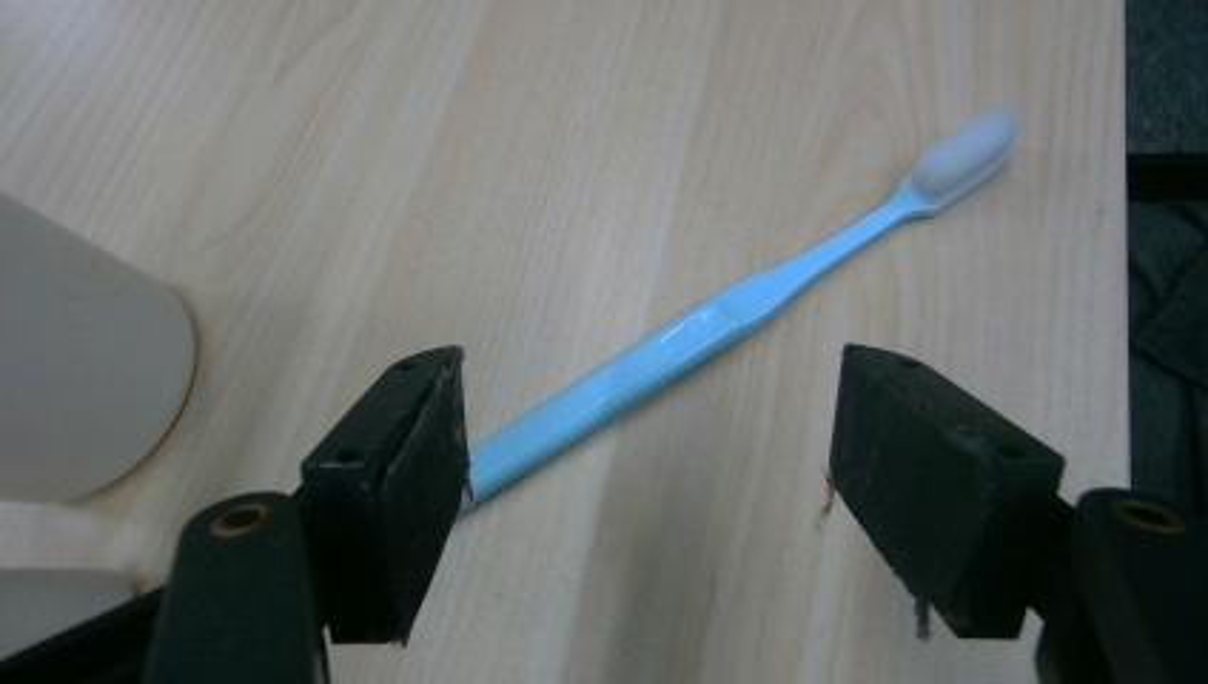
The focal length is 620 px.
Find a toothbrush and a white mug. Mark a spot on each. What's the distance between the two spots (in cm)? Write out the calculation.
Toothbrush: at (961, 161), depth ≈ 14.8 cm
White mug: at (98, 343), depth ≈ 15.0 cm
Offset across the image ≈ 21.4 cm
Depth offset = 15.0 - 14.8 = 0.2 cm
Distance = √(offset across the image² + depth offset²) = √(21.4² + 0.2²) = 21.4 cm
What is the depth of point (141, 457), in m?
0.172
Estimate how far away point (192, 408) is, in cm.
17.7
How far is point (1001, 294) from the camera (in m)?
0.148
